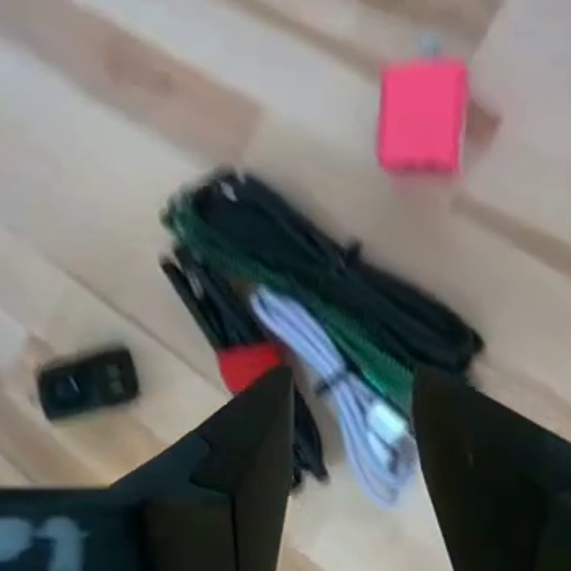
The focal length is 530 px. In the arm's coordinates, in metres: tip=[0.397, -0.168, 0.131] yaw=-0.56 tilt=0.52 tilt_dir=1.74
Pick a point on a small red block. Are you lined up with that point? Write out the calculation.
Small red block: pixel (426, 82)
Spot straight below the gripper: (436, 352)
Error right in the image ≈ 0.001 m
Error up in the image ≈ 0.106 m
Image right, in the arm's axes = (cos(yaw), sin(yaw)) = (cos(-0.56), sin(-0.56)) = (0.847, -0.531)
Image up, in the arm's axes = (-sin(yaw), cos(yaw)) = (0.531, 0.847)
Move = error right * image right + error up * image up = 0.001 * (0.847, -0.531) + 0.106 * (0.531, 0.847) = (0.057, 0.089) m
Goal = tip + move = (0.397, -0.168) + (0.057, 0.089) = (0.454, -0.079) m
Length of the move = sqrt(0.057^2 + 0.089^2) = 0.106 m
Lined up (within 0.02 m)? 0.106 >= 0.02, so no
